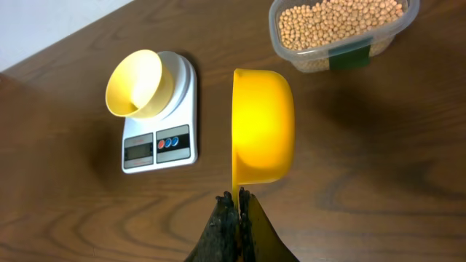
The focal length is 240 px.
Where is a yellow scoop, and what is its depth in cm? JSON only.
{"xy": [263, 106], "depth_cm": 10.0}
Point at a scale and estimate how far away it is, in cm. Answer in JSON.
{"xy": [159, 146], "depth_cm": 39.3}
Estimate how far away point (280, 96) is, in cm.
10.3
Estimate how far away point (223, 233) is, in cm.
6.5
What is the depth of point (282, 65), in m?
0.368
